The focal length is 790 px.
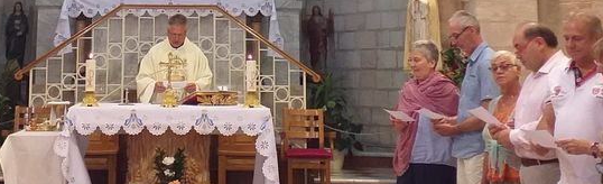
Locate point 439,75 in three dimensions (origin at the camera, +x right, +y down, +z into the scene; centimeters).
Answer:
(74, -8, 451)

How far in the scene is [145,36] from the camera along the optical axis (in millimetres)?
9192

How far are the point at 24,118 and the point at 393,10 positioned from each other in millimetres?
5183

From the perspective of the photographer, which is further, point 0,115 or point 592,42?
point 0,115

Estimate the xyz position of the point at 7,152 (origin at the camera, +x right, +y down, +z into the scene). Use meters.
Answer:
(-1.96, 0.40, 5.09)

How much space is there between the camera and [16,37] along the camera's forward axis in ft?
32.7

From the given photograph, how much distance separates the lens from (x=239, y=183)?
8.02m

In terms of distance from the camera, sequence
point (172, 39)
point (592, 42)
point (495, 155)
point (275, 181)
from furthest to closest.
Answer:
point (172, 39) > point (275, 181) > point (495, 155) > point (592, 42)

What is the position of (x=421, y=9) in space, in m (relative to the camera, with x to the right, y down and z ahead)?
(1.17, -0.81, 8.22)

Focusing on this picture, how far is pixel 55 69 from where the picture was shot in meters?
9.06

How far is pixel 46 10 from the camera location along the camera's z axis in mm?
9753

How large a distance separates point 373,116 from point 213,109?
546cm

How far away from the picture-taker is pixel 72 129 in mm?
5141

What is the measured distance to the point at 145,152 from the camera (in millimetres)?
5447

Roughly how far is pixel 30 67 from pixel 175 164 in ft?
8.71

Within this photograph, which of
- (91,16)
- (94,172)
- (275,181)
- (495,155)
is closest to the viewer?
(495,155)

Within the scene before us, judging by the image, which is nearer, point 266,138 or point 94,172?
point 266,138

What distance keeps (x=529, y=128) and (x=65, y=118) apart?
3.10 m

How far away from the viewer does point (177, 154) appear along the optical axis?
5.32 m

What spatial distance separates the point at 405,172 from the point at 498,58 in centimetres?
86

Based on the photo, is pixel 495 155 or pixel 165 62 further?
pixel 165 62

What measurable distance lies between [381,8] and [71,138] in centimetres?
630

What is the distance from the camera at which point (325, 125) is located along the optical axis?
9712 mm
